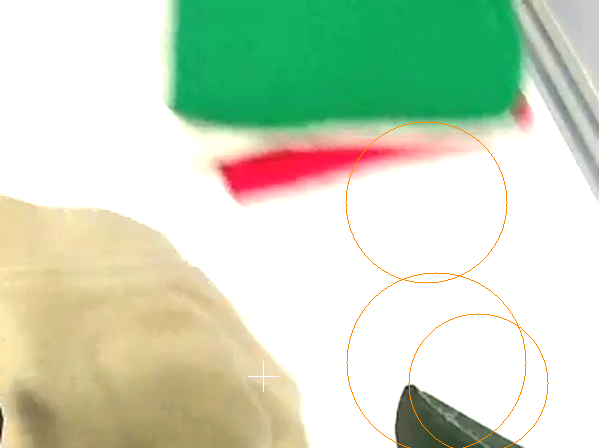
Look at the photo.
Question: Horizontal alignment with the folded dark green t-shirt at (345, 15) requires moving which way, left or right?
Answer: right

